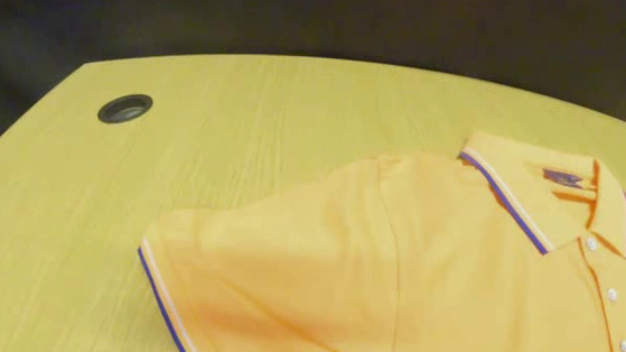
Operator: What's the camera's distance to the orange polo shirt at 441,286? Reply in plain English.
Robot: About 17.6cm.
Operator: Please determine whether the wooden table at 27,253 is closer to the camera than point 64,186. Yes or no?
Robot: Yes.
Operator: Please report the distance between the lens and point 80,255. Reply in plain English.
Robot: About 17.0cm from the camera.
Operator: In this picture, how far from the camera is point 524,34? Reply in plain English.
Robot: Its depth is about 37.1cm.
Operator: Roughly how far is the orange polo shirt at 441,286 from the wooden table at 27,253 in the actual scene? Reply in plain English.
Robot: Around 24.7cm.
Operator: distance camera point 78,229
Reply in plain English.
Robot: I'd estimate 18.5cm.
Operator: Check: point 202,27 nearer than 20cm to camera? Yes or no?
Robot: No.
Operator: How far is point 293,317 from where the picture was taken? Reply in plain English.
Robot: Its depth is about 15.5cm.
